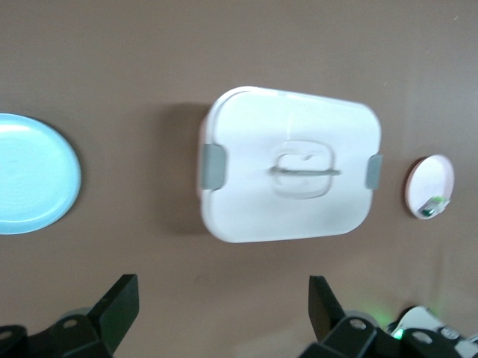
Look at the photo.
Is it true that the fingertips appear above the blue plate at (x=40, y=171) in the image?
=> No.
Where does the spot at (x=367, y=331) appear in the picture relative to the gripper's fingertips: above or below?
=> In the picture, the spot at (x=367, y=331) is below the gripper's fingertips.
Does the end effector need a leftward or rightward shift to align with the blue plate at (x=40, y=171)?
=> Left, that's it.
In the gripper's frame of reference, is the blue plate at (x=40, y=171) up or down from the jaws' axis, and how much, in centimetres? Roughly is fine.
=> You'd move 5 cm up.
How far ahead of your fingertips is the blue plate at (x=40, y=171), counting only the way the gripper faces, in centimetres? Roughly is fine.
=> About 30 cm.
